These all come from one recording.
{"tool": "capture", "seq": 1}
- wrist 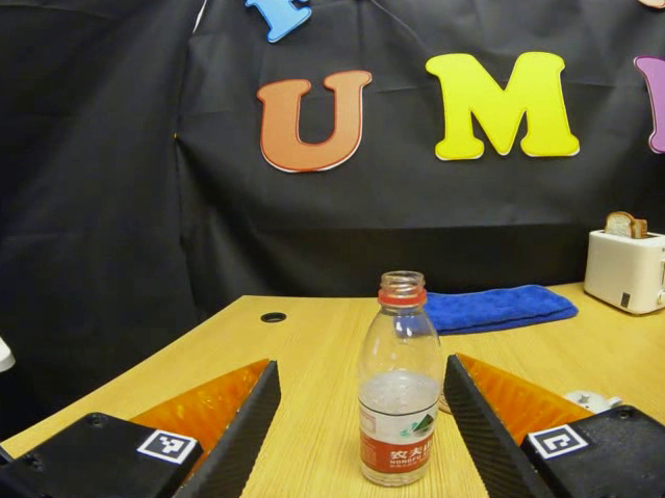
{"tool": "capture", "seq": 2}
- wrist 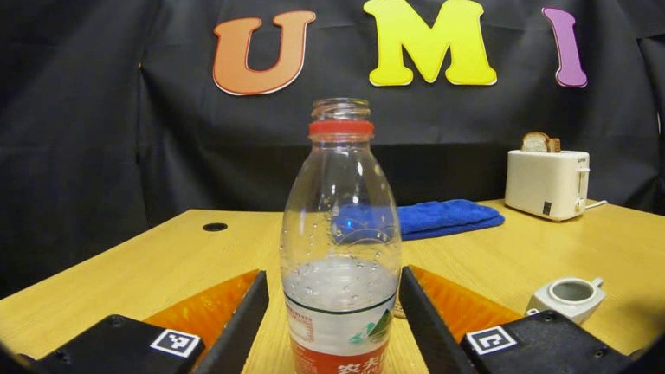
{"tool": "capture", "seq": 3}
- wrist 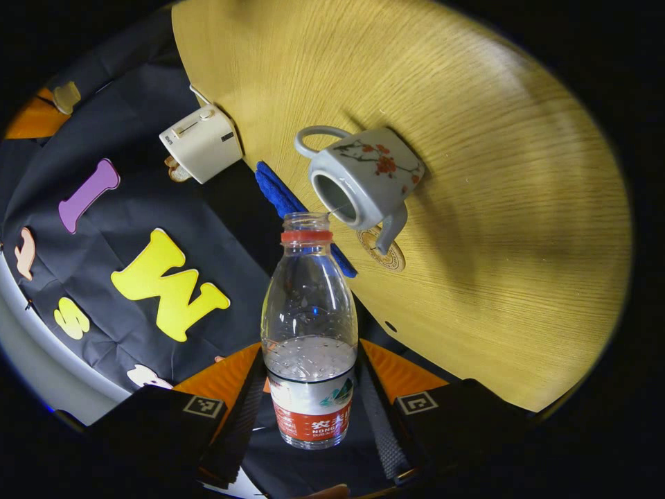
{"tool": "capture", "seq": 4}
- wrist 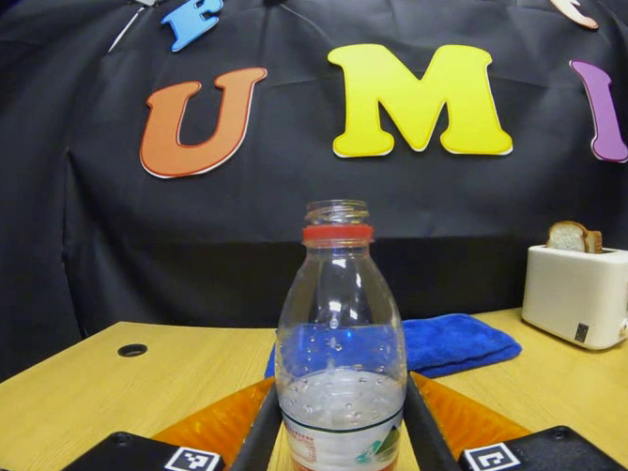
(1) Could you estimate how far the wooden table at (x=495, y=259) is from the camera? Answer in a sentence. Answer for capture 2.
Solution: The wooden table at (x=495, y=259) has a depth from the camera of 33.3 centimetres.
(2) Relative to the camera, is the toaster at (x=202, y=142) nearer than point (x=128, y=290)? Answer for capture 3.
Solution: Yes
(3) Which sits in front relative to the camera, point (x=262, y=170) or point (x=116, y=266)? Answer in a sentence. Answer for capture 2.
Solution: Point (x=262, y=170) and point (x=116, y=266) differ in depth, and the closer of them is point (x=116, y=266).
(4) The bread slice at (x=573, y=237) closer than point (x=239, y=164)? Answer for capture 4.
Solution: Yes
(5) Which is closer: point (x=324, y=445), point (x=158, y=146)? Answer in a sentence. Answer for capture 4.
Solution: Of the two, point (x=324, y=445) and point (x=158, y=146), the one nearest the camera is point (x=324, y=445).
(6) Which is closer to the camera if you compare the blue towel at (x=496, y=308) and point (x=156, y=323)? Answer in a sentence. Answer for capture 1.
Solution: Of the two, the blue towel at (x=496, y=308) and point (x=156, y=323), the one nearest the camera is the blue towel at (x=496, y=308).
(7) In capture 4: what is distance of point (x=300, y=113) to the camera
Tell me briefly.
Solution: In camera coordinates, point (x=300, y=113) has a depth of 51.5 centimetres.
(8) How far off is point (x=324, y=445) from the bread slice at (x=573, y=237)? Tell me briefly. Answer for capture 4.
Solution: Straight-line distance, the bread slice at (x=573, y=237) to point (x=324, y=445): 49.0 centimetres.
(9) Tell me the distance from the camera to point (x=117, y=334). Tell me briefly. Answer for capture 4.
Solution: From the lens, point (x=117, y=334) is about 47.9 centimetres away.
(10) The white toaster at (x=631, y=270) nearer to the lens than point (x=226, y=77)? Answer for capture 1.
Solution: Yes
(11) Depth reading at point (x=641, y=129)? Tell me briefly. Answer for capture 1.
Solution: Point (x=641, y=129) sits 47.7 centimetres from the camera.
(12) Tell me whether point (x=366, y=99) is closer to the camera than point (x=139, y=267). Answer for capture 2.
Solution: No
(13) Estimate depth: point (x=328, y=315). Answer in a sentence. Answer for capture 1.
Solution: The distance between the camera and point (x=328, y=315) comes out to 65.2 centimetres.
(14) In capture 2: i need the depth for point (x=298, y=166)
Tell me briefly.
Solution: The photo places point (x=298, y=166) at a depth of 66.3 centimetres.
